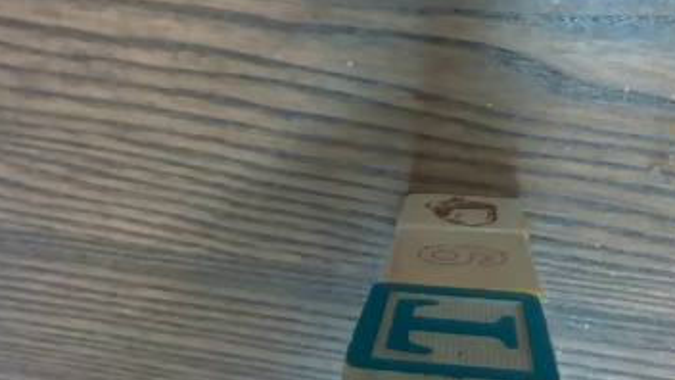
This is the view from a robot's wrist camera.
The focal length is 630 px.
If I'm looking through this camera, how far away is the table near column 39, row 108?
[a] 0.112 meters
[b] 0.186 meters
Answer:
[b] 0.186 meters
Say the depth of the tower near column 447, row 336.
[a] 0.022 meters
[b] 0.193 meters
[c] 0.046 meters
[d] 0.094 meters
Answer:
[d] 0.094 meters
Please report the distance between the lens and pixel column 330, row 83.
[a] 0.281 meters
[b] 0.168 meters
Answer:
[b] 0.168 meters
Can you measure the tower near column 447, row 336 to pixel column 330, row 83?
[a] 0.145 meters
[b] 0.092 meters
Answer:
[b] 0.092 meters
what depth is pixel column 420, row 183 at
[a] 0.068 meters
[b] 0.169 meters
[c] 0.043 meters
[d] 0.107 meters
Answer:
[b] 0.169 meters
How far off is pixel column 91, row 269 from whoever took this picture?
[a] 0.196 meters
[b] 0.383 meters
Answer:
[a] 0.196 meters
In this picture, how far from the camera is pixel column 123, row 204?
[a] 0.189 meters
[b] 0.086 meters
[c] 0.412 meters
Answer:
[a] 0.189 meters
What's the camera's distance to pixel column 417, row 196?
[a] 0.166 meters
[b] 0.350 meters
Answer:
[a] 0.166 meters
